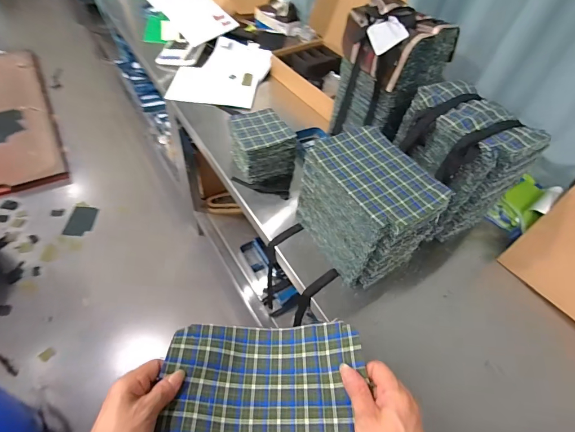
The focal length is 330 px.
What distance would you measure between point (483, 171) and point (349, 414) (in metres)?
0.545

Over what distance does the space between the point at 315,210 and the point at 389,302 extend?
271mm

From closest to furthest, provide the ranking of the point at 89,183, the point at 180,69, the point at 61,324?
the point at 180,69
the point at 61,324
the point at 89,183

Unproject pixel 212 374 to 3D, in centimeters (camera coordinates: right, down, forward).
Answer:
(-9.4, 19.7, 40.1)

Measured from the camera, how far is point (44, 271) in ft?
5.100

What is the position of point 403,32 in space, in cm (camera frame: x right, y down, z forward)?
(25.7, -40.7, 73.7)

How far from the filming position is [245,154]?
2.738ft

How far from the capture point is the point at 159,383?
0.367m

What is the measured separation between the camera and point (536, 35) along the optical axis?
2.469 ft

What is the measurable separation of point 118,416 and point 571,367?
36.99 inches

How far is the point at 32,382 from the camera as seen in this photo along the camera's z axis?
1.268 metres

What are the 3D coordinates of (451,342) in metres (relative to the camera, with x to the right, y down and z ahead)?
(0.346, 0.266, 0.695)

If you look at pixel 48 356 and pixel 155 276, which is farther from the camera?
pixel 155 276

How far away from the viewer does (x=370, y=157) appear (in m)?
0.703

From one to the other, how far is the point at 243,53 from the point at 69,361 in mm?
1475

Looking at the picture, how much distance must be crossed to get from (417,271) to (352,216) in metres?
0.283

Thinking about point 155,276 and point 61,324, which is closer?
point 61,324

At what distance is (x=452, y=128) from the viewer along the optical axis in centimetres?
70.5

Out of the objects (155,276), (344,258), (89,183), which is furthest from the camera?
(89,183)

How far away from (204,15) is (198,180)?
712mm

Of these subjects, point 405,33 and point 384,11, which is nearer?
point 405,33

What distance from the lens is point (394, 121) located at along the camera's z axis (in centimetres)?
91.0

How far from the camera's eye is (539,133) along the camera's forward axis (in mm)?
706
